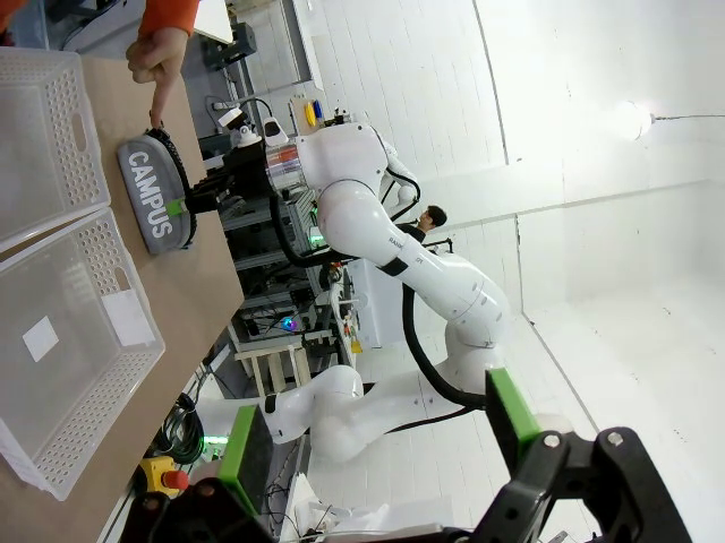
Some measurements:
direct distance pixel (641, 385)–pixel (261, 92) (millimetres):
4626
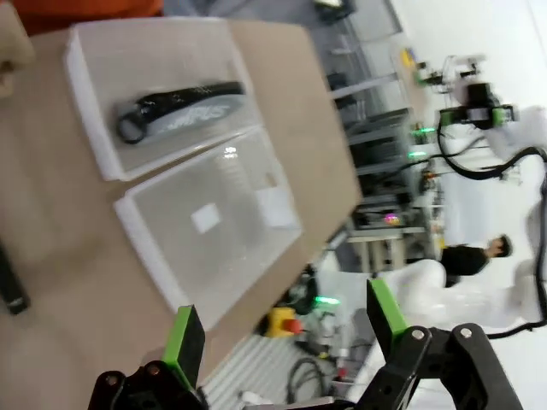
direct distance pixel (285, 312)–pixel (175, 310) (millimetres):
393
